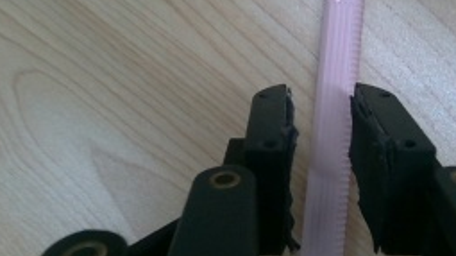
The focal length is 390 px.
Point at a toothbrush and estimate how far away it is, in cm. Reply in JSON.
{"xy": [342, 15], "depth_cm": 12.9}
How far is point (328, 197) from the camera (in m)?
0.103
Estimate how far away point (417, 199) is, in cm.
7.5
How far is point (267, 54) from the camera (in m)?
0.132
